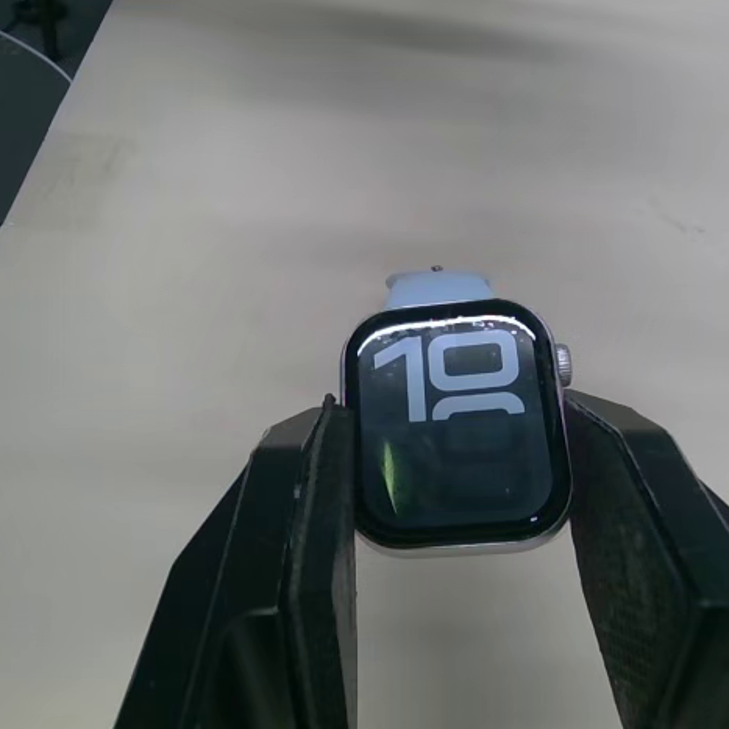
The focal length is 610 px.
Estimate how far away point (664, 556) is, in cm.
6.1
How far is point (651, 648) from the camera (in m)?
0.064
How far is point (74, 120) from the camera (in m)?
0.220
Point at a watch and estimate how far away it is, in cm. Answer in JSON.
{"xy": [455, 376], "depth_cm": 9.5}
